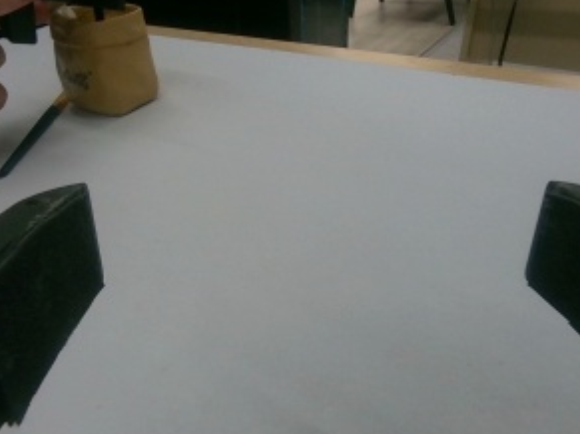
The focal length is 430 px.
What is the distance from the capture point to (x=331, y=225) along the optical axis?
23.6cm

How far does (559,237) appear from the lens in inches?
3.31

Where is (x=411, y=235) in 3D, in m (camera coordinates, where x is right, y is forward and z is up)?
(0.063, 0.227, -0.010)

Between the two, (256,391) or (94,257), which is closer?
(94,257)

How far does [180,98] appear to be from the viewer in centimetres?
39.2

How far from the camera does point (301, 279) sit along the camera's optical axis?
206 millimetres

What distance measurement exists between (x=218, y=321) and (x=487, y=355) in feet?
0.357

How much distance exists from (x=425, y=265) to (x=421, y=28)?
10.613ft

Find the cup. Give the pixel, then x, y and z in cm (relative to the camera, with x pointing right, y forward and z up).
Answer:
(104, 58), at (-14.7, 33.6, 12.5)

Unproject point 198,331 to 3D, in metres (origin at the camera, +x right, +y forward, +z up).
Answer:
(-0.039, 0.184, -0.049)

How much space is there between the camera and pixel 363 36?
2928 mm

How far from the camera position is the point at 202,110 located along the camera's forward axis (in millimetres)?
368

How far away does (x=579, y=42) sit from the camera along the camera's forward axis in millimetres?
1298

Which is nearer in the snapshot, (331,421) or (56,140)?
(331,421)

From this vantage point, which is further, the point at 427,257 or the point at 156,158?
the point at 156,158

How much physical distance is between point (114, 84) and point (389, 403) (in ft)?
1.038

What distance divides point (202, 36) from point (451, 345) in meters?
0.576

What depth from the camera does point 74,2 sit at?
311 mm
